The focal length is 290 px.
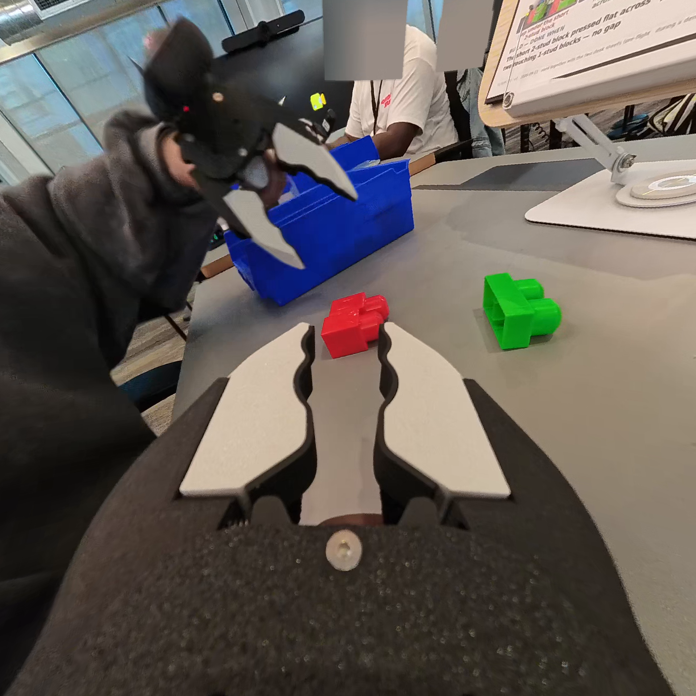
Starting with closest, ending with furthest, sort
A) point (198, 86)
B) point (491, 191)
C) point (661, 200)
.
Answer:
1. point (198, 86)
2. point (661, 200)
3. point (491, 191)

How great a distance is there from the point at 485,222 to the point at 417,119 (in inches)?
37.64

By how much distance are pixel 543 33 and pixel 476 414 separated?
39.5cm

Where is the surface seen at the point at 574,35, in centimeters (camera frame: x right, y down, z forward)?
(19.3, -26.7, 24.9)

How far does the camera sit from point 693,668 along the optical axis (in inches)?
3.71

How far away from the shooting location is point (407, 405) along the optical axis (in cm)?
8.3

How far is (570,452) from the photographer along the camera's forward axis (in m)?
0.155

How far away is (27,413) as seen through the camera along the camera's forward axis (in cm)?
21.7

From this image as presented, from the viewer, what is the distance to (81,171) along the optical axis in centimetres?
31.0

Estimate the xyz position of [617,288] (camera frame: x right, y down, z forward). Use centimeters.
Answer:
(21.4, -4.7, 23.2)

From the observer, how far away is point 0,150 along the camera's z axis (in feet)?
11.238

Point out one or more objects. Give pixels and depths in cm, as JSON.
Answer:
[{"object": "blue bin", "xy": [331, 233], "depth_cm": 42.5}, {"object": "white shirt", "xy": [395, 98], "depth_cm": 109.8}, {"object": "document holder", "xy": [587, 49], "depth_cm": 24.1}, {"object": "green two-stud block", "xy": [520, 310], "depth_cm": 20.4}, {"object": "grey table", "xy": [529, 388], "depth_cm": 19.2}]

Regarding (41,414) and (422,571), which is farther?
(41,414)

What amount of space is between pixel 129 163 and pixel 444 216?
1.421 ft

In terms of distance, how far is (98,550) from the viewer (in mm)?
52

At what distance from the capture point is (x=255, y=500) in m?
0.063

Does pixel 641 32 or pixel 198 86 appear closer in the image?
pixel 198 86

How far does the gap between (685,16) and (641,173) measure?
19.8 cm
